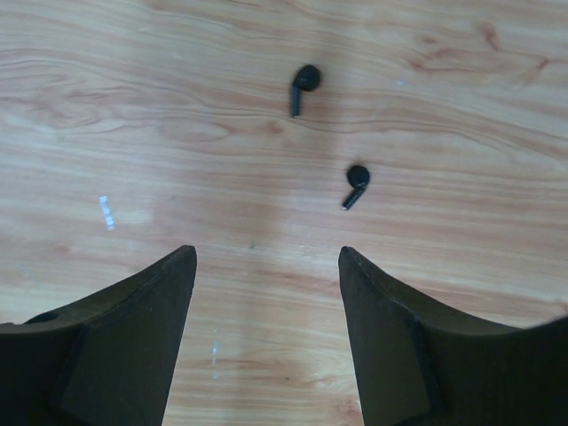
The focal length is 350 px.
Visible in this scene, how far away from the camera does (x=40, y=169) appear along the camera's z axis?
236 mm

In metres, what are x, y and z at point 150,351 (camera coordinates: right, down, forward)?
(-0.038, 0.040, 0.098)

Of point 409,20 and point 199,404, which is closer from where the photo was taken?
point 409,20

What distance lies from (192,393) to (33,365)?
30.3 cm

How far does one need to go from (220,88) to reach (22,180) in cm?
15.5

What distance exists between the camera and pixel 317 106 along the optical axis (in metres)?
0.222

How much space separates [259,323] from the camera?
0.938 feet

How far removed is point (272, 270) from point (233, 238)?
0.039m

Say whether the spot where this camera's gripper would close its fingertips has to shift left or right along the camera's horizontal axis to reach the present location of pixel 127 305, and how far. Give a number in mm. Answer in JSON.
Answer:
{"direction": "left", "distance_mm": 32}

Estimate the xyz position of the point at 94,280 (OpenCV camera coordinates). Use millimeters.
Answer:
(-147, 55, 270)

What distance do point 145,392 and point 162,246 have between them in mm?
174

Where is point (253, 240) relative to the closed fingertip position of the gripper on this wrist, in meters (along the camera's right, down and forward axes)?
(-0.014, 0.002, 0.108)

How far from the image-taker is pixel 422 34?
20.7 centimetres

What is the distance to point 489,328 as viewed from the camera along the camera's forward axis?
0.062m

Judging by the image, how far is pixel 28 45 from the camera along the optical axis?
0.681 feet

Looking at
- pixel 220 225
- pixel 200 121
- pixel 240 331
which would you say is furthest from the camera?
pixel 240 331

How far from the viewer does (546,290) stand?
0.905 feet

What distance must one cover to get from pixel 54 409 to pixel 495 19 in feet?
0.876

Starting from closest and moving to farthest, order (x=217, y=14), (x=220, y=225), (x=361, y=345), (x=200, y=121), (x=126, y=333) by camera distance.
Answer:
(x=126, y=333) < (x=361, y=345) < (x=217, y=14) < (x=200, y=121) < (x=220, y=225)

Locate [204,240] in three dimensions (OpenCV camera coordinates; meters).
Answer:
(-0.057, 0.022, 0.257)

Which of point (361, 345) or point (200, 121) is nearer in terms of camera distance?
point (361, 345)

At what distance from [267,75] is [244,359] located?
0.232 m

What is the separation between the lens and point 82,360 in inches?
2.55

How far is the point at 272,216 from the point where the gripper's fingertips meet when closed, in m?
0.102

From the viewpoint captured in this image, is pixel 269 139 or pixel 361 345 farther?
pixel 269 139

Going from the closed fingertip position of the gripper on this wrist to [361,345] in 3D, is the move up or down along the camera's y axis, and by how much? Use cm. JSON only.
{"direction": "down", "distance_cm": 2.4}

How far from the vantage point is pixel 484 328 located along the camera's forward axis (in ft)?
0.206
